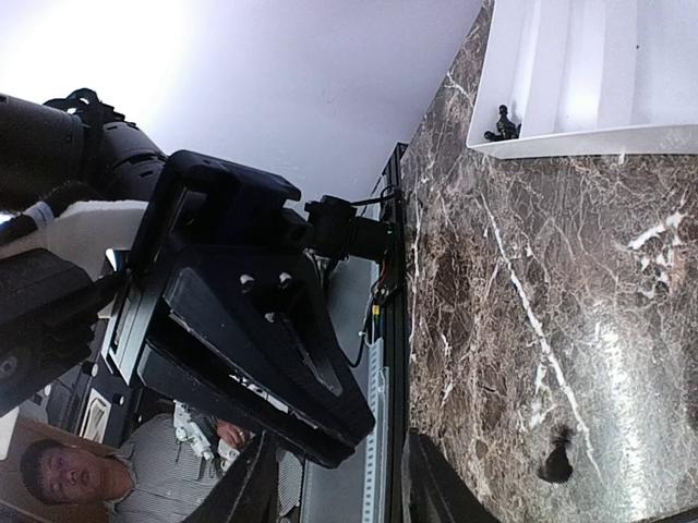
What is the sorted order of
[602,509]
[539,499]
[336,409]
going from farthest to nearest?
[539,499], [602,509], [336,409]

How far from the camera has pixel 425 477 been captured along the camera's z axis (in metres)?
0.075

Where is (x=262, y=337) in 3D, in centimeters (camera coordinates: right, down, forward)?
(-2.2, 2.2, 10.6)

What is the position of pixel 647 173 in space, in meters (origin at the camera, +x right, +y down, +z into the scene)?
(0.177, -0.051, 0.160)

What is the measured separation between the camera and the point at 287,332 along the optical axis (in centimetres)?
14.5

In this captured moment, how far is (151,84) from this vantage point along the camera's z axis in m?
0.542

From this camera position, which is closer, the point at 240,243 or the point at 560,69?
the point at 240,243

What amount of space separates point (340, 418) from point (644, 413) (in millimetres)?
157

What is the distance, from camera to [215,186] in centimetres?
12.4

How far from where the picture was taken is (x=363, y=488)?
0.443 metres

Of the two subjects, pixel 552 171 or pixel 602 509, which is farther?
pixel 552 171

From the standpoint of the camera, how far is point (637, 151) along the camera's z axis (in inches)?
6.47

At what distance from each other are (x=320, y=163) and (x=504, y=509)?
65.1 cm

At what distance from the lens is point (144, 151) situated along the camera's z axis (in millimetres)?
161

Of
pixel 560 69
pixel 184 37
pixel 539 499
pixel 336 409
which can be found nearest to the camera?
pixel 336 409

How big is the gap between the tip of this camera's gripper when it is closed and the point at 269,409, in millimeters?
35

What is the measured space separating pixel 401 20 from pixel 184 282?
538mm

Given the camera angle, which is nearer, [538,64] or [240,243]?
[240,243]

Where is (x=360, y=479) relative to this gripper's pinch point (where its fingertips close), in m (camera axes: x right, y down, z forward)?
(0.030, 0.251, 0.367)

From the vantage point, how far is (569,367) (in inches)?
7.68

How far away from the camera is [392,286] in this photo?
1.717ft

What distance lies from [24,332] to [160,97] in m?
0.638

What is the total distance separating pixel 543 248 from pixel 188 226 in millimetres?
237

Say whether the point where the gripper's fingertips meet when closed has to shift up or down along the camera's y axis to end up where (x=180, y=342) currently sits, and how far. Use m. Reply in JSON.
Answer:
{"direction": "up", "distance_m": 0.024}

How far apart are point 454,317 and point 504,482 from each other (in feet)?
0.561

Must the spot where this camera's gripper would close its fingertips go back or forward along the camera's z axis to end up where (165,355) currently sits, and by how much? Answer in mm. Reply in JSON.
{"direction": "forward", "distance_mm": 22}

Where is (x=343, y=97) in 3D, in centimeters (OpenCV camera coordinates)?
(0.7, -28.0, 59.4)
